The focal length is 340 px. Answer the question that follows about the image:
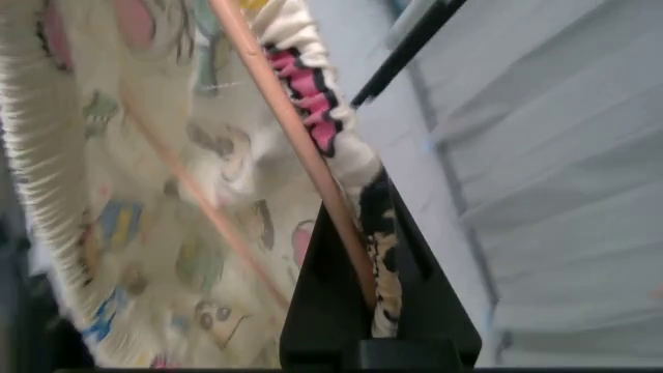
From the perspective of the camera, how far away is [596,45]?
100.8 centimetres

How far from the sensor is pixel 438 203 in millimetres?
1439

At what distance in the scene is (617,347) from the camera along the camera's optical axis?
95.9 centimetres

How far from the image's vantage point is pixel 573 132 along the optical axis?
42.62 inches

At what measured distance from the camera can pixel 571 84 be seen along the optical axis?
1082mm

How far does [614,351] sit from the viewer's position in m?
0.964

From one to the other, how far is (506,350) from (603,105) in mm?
922

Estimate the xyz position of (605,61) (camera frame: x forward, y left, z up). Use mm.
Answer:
(994, -842, 381)

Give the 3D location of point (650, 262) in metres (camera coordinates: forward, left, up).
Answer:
(0.940, -0.925, -0.217)

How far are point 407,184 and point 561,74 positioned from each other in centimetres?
65.7

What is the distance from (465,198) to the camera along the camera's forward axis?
1.435 meters

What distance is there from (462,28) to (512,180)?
2.248 feet

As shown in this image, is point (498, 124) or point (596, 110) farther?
point (498, 124)

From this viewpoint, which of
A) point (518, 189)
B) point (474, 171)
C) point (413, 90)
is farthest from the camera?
point (413, 90)

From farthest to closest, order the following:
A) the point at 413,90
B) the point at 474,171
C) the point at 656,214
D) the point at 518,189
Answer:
1. the point at 413,90
2. the point at 474,171
3. the point at 518,189
4. the point at 656,214

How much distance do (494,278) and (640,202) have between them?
0.559 metres

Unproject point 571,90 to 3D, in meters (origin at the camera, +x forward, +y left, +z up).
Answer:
(1.083, -0.802, 0.318)

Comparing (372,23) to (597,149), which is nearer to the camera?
(597,149)

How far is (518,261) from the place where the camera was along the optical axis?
4.171 ft

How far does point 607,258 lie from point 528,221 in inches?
10.12

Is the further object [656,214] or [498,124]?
[498,124]

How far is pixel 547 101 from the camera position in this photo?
3.774ft

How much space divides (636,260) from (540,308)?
13.31 inches
